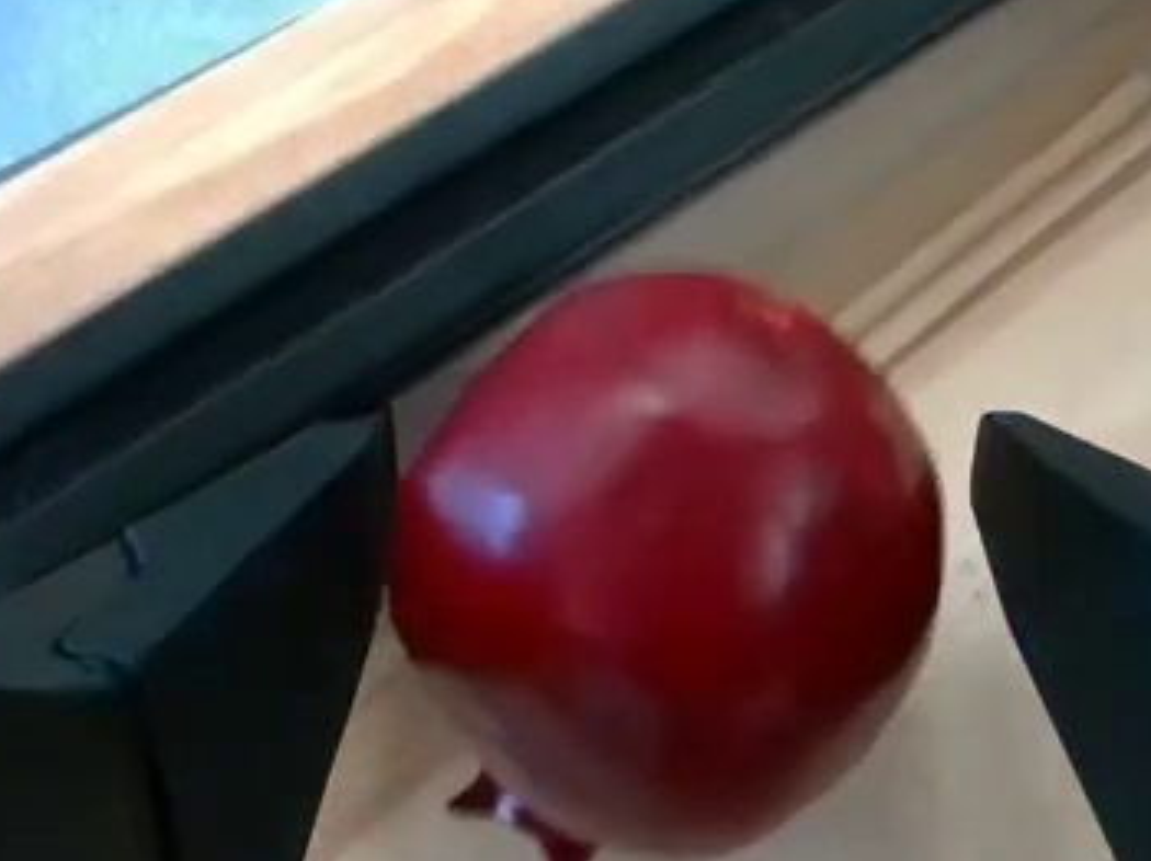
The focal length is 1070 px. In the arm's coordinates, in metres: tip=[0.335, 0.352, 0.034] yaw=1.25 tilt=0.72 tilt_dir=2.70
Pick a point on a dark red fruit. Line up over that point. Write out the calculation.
Dark red fruit: at (665, 553)
Going straight down, the gripper lands at: (690, 474)
Gap right in the picture ≈ -0.007 m
Gap up in the picture ≈ -0.011 m
Picture right, in the arm's axes = (cos(yaw), sin(yaw)) = (cos(1.25), sin(1.25)) = (0.315, 0.949)
Picture up, in the arm's axes = (-sin(yaw), cos(yaw)) = (-0.949, 0.315)
Move = gap right × picture right + gap up × picture up = -0.007 × (0.315, 0.949) + (-0.011) × (-0.949, 0.315) = (0.008, -0.010) m
New position = tip + move = (0.335, 0.352) + (0.008, -0.010) = (0.343, 0.342) m
Distance to move = √(0.008² + (-0.010)²) = 0.013 m
Lined up before moving (within 0.02 m)? 0.013 < 0.02, so yes
